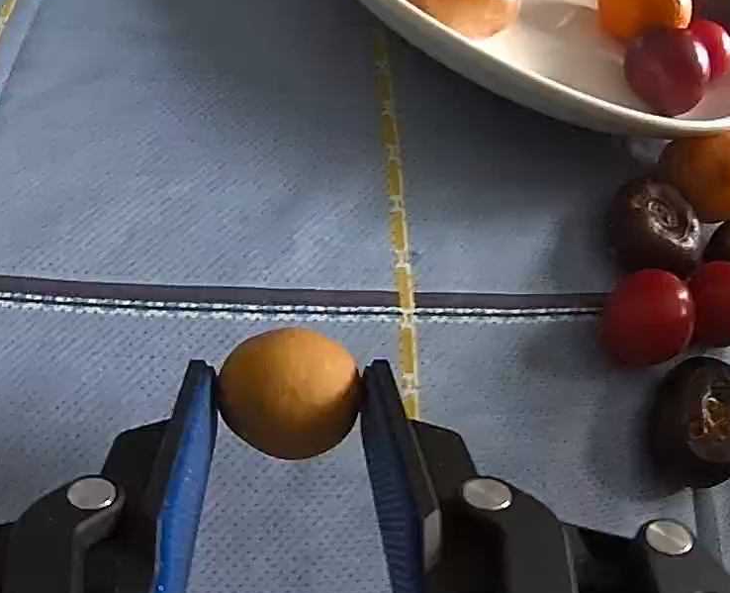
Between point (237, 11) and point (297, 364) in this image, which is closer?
point (297, 364)

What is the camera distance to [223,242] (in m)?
0.180

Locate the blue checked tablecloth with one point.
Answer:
[58, 133]

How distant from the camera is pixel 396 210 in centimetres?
19.9

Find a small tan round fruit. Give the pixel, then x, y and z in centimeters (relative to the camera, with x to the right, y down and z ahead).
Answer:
[291,392], at (-1.3, 1.8, 11.0)

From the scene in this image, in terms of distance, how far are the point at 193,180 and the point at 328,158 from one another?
0.152ft

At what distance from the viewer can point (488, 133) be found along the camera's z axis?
224 mm

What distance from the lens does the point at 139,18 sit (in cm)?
21.2

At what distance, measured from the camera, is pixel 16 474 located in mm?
137

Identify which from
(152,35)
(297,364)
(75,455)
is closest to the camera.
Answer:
(297,364)

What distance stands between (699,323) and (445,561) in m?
0.161

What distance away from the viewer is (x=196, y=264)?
17.5cm

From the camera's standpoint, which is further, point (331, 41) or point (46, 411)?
point (331, 41)

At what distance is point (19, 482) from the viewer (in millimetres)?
136

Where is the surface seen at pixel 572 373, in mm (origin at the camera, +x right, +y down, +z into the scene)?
(67, 26, 188)

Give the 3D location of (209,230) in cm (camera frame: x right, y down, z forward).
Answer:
(-4.7, -2.0, 18.1)

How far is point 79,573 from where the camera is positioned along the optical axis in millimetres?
62

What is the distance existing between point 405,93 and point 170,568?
193 mm

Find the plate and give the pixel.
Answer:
[553,63]

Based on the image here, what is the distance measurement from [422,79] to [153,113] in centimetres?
10.5
